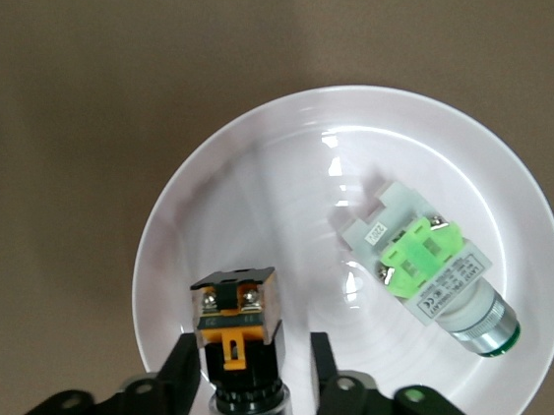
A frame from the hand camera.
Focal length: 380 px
> Where along the depth axis is the spot at (x=215, y=211), counting from the camera? I need it in cm. Digits only.
16.8
> Where along the depth axis is the spot at (x=225, y=123), counting from the camera? I need it in cm. Digits only.
16.8
> Where along the depth axis is the small black blocky orange switch at (x=241, y=335), counting from the camera? I need it in cm. Digits only.
13.3
> Where along the depth axis is the shallow pale pink round plate at (x=208, y=193), counting from the camera? I need it in cm. Digits only.
16.5
> Where along the depth axis is the spot at (x=170, y=138), counting from the camera? I need it in cm. Digits only.
16.9
> Where along the depth axis is the spot at (x=493, y=102), counting from the camera? I need it in cm. Digits only.
16.7
